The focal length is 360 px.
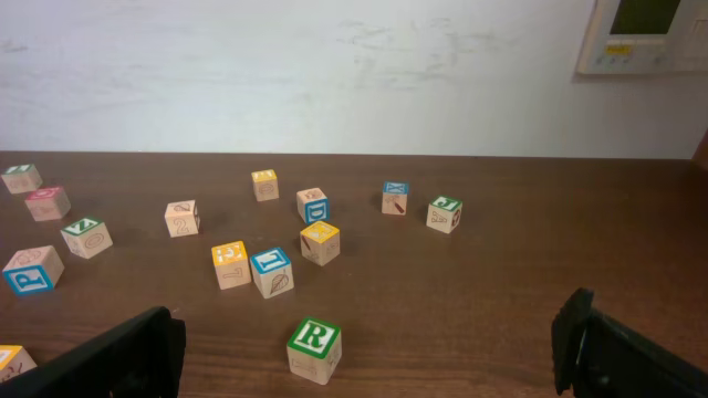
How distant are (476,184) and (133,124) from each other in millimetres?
574

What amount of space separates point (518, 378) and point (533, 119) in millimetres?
451

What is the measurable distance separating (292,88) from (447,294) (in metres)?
0.40

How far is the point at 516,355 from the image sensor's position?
0.28 metres

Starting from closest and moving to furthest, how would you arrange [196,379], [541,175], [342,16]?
[196,379], [342,16], [541,175]

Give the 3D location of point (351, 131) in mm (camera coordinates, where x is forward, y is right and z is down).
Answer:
(604, 1, -113)

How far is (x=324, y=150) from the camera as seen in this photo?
0.62 meters

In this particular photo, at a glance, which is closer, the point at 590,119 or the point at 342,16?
the point at 342,16

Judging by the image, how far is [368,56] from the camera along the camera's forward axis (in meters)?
0.55

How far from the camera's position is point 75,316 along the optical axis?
314 millimetres

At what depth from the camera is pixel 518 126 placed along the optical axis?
0.59 m

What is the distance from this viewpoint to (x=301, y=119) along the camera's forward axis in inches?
23.53

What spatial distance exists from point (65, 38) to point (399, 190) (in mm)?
557

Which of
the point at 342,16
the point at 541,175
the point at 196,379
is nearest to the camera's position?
the point at 196,379

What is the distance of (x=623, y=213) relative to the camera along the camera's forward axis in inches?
18.19

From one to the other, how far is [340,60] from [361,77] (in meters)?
0.04

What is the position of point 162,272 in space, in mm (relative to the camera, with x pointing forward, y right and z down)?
(364, -192, 76)

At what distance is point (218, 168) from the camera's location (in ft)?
1.90

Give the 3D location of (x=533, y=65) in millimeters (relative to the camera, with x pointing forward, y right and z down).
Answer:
(544, 279, -202)

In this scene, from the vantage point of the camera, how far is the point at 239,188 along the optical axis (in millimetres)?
519

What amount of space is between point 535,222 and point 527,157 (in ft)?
0.71

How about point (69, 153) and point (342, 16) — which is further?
point (69, 153)
